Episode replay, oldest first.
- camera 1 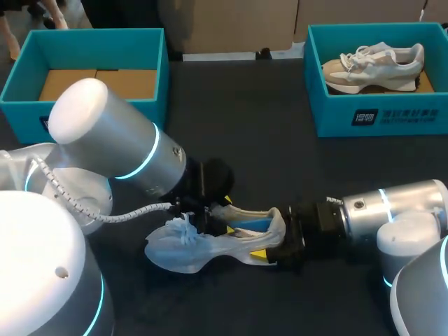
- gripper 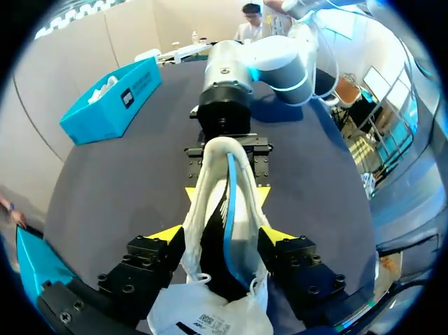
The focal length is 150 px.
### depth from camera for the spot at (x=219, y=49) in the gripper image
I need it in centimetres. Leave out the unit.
24.8

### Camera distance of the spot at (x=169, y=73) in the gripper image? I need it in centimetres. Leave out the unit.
60.3

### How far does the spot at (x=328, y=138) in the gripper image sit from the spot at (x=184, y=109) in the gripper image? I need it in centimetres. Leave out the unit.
41.1

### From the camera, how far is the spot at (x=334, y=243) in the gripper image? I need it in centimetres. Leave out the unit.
18.2

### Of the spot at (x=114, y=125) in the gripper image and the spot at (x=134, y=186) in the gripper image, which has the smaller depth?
spot at (x=134, y=186) in the gripper image

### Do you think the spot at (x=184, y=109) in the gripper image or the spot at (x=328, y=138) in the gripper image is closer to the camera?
spot at (x=328, y=138) in the gripper image

